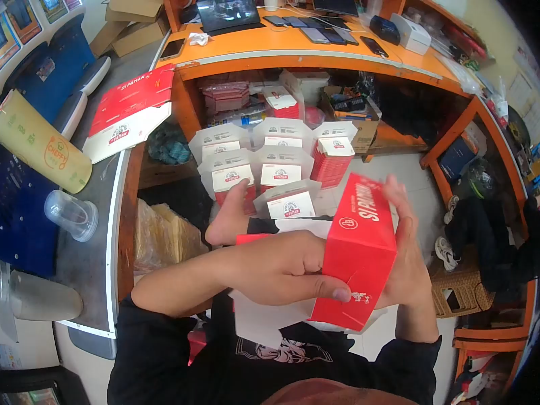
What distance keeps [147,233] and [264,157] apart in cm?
60.5

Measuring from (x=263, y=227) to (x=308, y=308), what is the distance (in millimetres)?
369

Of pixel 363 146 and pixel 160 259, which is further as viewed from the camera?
pixel 363 146

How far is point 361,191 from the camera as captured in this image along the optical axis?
0.236 meters

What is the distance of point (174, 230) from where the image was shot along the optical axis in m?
0.621

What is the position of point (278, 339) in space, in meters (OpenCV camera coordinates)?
(0.012, 0.138, 0.178)

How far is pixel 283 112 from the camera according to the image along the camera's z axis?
0.862 metres

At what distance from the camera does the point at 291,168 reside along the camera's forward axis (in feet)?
3.037

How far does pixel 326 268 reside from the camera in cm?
17.6

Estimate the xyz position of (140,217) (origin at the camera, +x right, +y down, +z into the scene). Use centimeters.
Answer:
(-31.7, 3.9, 44.3)

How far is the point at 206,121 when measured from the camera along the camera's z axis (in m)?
1.267

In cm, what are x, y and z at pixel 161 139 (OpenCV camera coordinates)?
(-53.4, -31.8, 90.2)

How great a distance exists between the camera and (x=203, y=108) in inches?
46.93

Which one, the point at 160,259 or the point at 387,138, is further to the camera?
the point at 387,138

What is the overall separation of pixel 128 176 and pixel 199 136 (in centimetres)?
53.3

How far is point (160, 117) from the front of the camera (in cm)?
40.8

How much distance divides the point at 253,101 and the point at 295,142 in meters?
0.573

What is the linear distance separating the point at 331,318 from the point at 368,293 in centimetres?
5.5

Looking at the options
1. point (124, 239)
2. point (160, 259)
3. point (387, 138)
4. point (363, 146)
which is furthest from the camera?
point (387, 138)

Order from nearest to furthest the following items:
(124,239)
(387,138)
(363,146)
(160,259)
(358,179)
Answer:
(358,179) < (124,239) < (160,259) < (363,146) < (387,138)

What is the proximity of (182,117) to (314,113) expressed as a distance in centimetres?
71.4

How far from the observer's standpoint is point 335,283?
0.552 feet
